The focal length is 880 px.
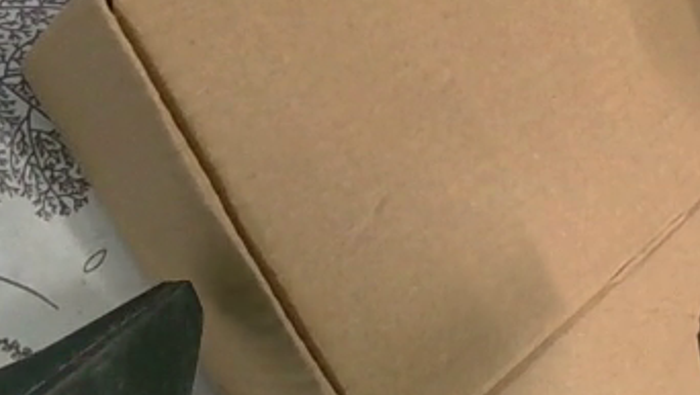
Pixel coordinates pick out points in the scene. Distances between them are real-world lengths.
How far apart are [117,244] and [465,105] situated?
3.00 inches

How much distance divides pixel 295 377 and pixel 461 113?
0.056m

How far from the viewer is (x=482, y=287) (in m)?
0.162

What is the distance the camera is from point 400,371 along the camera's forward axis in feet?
0.497

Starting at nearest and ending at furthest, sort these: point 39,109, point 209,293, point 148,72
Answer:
point 148,72 → point 209,293 → point 39,109

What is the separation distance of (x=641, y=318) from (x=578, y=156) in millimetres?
37

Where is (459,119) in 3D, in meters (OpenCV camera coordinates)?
(0.021, -0.015, 0.163)

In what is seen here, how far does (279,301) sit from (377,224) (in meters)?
0.022

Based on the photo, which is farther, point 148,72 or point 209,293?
point 209,293

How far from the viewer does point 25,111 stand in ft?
0.589

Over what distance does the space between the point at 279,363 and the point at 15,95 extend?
7.6 centimetres

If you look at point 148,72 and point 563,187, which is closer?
point 148,72

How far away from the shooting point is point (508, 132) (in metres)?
0.169

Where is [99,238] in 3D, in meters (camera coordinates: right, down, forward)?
(-0.049, 0.008, 0.184)

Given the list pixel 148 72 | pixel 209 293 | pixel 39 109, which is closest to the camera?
pixel 148 72

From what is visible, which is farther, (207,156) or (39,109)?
(39,109)

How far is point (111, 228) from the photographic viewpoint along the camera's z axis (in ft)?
0.606

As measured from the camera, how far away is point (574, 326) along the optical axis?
0.560ft

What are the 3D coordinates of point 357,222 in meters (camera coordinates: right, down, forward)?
(0.002, 0.004, 0.151)

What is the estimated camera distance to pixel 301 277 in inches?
5.68

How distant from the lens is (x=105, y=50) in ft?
0.463

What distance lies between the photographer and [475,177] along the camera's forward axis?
0.164 m

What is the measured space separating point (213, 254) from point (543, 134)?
0.069 metres
